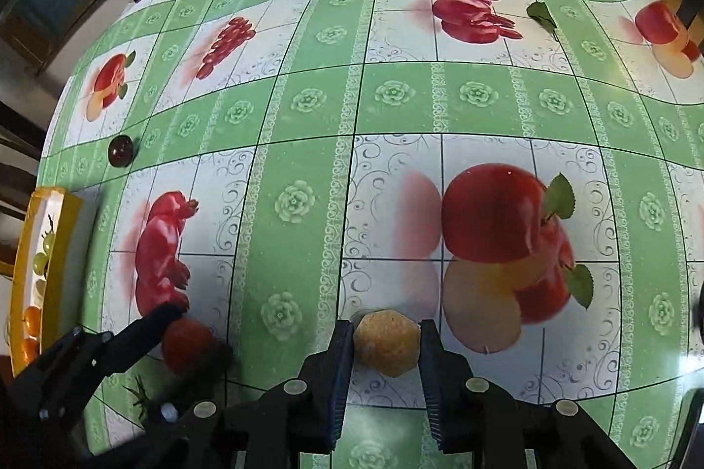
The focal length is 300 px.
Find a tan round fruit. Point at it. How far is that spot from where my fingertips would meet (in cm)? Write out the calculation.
Where the fingertips would meet: at (385, 334), depth: about 12.9 cm
Tan round fruit: at (385, 342), depth: about 11.1 cm
Forward = object depth - fingertip depth = 11.1 - 12.9 = -1.8 cm
Right of the fingertips: about 0.0 cm
Down from the fingertips: about -0.2 cm
Distance = sqrt(forward^2 + right^2 + down^2) = sqrt((-1.8)^2 + 0.0^2 + (-0.2)^2) = 1.8 cm
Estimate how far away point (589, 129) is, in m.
0.140
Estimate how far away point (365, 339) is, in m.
0.114
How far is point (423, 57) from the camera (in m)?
0.165
